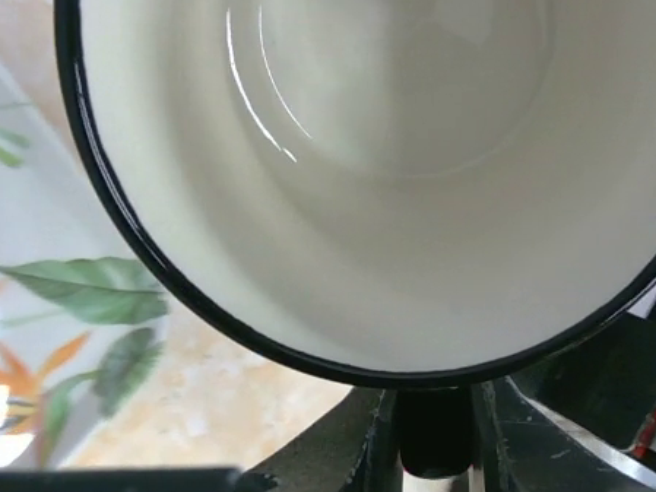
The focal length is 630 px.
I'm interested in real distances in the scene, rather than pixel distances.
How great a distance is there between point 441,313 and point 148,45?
6.2 cm

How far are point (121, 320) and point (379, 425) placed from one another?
256 millimetres

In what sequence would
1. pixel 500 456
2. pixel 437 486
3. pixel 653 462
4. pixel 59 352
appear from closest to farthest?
1. pixel 500 456
2. pixel 653 462
3. pixel 59 352
4. pixel 437 486

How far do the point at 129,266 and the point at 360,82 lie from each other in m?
0.239

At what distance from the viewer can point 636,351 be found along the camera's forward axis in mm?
224

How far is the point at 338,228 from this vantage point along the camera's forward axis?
11.8 cm

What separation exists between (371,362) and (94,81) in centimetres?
5.7

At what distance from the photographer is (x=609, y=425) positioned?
0.709ft

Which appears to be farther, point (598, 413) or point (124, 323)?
point (124, 323)

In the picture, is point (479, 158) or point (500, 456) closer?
point (500, 456)

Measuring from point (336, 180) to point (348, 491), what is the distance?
6.7 centimetres

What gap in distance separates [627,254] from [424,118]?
5.0 centimetres

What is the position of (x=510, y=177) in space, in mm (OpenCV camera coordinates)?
(35, -13, 119)

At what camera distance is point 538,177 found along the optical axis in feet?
0.377

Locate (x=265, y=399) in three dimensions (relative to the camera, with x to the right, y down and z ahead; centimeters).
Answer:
(-3.7, 9.4, 39.3)

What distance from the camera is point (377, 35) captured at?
0.407 ft

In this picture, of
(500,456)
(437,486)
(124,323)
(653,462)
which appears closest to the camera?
(500,456)

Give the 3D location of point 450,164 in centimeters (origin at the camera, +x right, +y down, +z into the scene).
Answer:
(2.5, -1.6, 12.5)

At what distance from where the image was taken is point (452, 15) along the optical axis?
0.398 ft

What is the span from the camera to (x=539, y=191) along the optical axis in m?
0.113

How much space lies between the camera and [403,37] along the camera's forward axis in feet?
0.406

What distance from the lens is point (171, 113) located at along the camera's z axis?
10.6 cm

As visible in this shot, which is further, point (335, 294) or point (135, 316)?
point (135, 316)
